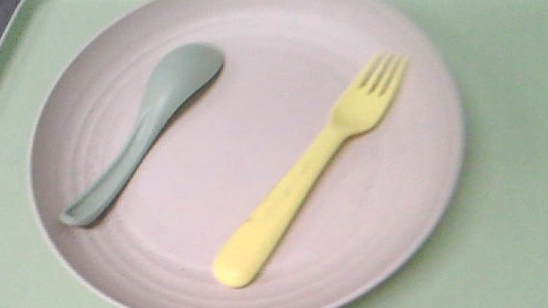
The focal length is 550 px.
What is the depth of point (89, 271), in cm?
27.9
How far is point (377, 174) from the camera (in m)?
0.292
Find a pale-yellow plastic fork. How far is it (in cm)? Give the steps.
Position in the image: (361, 109)
Edges: (223, 283), (400, 57)
Span in pixels = sqrt((400 - 223)^2 + (283 - 57)^2) = 287 px
Actual span ≈ 15.7 cm
Distance from the camera = focal length * actual span / span in pixels = 550 * 15.7 / 287 = 30.1 cm
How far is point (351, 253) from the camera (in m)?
0.275
